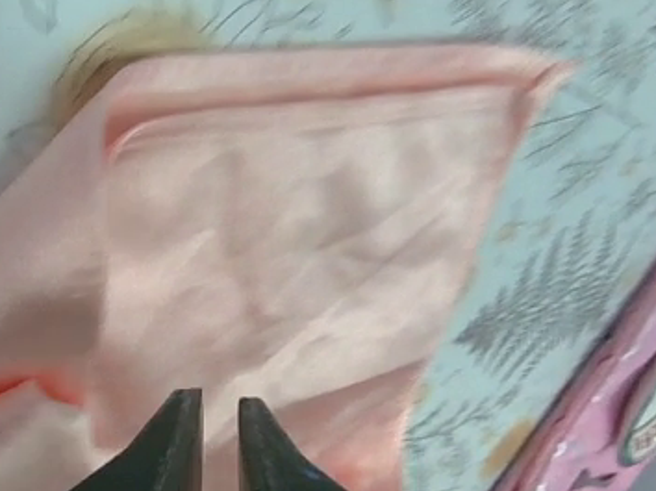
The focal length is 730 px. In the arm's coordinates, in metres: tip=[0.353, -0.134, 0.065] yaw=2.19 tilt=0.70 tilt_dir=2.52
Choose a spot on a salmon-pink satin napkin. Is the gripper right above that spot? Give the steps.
Salmon-pink satin napkin: pixel (252, 223)
Spot straight below the gripper: (106, 308)
Offset right in the image ≈ 0.045 m
Offset up in the image ≈ 0.007 m
Image right, in the arm's axes = (cos(yaw), sin(yaw)) = (cos(2.19), sin(2.19)) = (-0.580, 0.814)
Image up, in the arm's axes = (-sin(yaw), cos(yaw)) = (-0.814, -0.580)
Move = offset right · image right + offset up · image up = 0.045 · (-0.580, 0.814) + 0.007 · (-0.814, -0.580) = (-0.032, 0.033) m
Goal = tip + move = (0.353, -0.134) + (-0.032, 0.033) = (0.321, -0.101) m
Distance to move = √((-0.032)² + 0.033²) = 0.046 m
Lined up (within 0.02 m)? 0.046 ≥ 0.02, so no
